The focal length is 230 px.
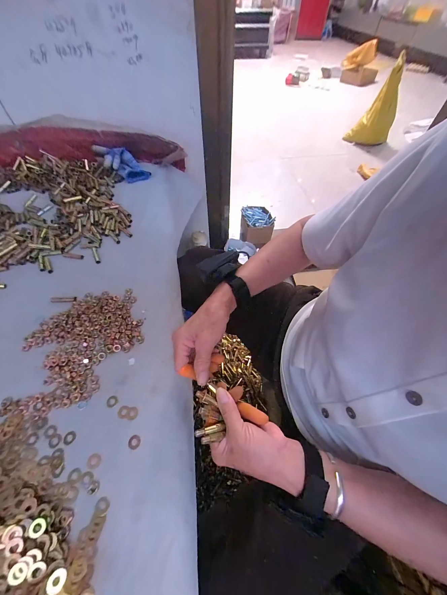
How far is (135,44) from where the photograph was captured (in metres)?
0.53

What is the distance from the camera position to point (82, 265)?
48.5cm

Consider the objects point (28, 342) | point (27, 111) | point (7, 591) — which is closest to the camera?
point (7, 591)

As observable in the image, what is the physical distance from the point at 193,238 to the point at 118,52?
20.54 inches

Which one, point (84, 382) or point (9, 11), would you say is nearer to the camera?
point (84, 382)

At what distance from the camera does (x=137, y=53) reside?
54.4 centimetres

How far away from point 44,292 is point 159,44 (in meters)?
0.61

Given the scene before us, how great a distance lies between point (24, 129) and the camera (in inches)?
24.81

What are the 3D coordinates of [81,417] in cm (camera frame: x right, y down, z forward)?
(-21.2, 17.9, 33.7)

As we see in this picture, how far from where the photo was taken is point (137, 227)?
564 millimetres

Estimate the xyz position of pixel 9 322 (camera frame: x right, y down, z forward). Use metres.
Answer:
(-0.399, 0.047, 0.420)

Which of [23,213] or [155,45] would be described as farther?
[23,213]

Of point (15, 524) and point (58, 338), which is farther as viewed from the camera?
point (58, 338)

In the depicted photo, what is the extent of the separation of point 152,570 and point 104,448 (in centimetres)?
14.3

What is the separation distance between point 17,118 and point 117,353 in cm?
80.3

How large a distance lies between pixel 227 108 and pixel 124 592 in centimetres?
103.3

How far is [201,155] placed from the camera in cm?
77.5

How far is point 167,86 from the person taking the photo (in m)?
0.60

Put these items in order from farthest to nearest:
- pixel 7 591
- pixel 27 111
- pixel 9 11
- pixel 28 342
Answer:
pixel 27 111
pixel 9 11
pixel 28 342
pixel 7 591

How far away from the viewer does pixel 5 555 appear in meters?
0.24

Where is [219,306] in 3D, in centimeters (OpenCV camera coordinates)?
(-0.5, 1.3, 31.8)

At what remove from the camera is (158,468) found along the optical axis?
0.990 feet

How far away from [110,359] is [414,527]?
431 millimetres
